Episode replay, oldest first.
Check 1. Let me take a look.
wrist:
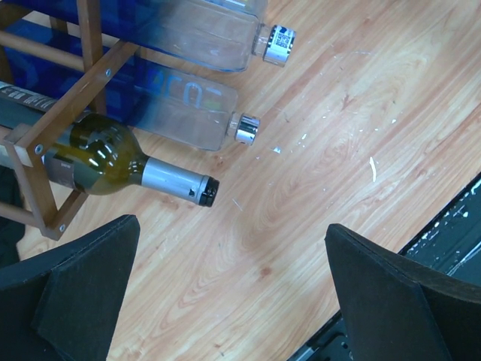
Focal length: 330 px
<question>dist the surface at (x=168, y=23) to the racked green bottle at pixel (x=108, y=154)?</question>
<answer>roughly 5.0 inches</answer>
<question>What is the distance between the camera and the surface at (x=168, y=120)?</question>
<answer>roughly 14.1 inches</answer>
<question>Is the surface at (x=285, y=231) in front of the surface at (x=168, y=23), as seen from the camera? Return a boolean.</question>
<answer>false</answer>
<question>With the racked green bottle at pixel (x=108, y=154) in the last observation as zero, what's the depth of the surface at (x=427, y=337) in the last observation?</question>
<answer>roughly -8.3 inches</answer>
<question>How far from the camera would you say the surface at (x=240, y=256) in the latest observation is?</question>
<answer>roughly 18.2 inches</answer>
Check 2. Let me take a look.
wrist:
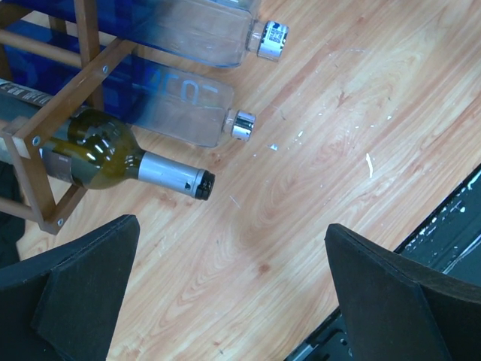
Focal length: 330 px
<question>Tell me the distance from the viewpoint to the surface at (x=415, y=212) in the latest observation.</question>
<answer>roughly 18.2 inches</answer>
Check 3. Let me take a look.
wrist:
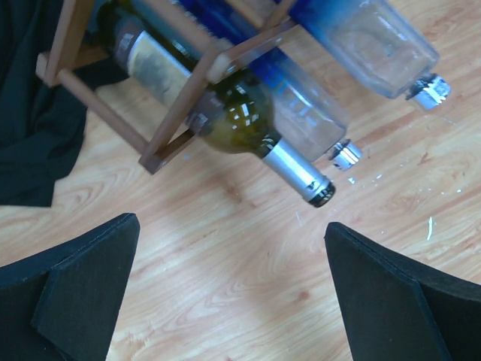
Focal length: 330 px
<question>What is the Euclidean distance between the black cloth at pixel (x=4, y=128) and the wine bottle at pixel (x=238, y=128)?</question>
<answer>roughly 11.3 inches</answer>
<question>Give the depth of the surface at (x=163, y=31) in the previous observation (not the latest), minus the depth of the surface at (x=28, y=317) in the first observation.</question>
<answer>9.0 inches</answer>
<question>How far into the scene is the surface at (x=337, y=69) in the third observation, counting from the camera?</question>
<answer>roughly 18.3 inches</answer>
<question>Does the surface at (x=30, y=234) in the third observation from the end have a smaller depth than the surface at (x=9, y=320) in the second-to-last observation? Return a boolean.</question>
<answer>false</answer>
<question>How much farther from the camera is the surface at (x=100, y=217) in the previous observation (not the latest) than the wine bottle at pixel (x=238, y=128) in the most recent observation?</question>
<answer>7.6 inches</answer>
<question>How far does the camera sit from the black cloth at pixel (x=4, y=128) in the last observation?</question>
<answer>roughly 14.3 inches</answer>
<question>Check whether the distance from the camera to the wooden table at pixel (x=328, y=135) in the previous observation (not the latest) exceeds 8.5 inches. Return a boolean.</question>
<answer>true</answer>
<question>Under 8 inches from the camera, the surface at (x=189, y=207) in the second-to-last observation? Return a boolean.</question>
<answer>false</answer>
